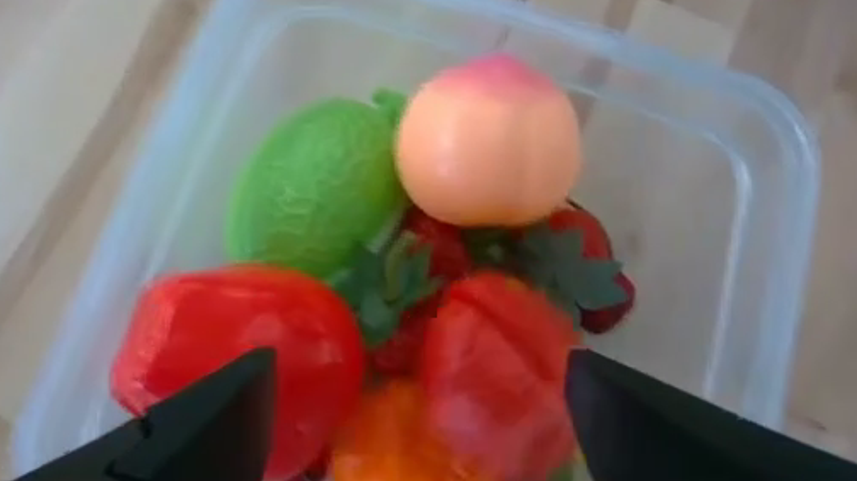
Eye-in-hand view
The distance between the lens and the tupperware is 21.7 cm.
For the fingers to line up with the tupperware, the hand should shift 11.9 cm to the right.
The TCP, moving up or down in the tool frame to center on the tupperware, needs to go 1.6 cm up.
